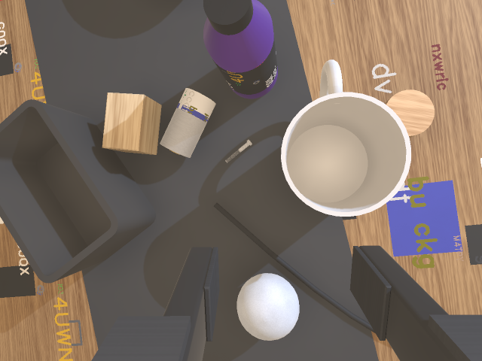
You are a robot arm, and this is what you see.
| measured fingertip distance to the block (meters) | 0.211 |
| TCP correction for the bottle (meters; count left and down as positive) | +0.021, -0.117 |
| tool tip to the bin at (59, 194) along axis (meters) | 0.194 |
| in-hand camera vertical offset from the gripper's centerline to the bolt (meters; count down as positive) | -0.033 |
| the bolt left-right relation to gripper | left |
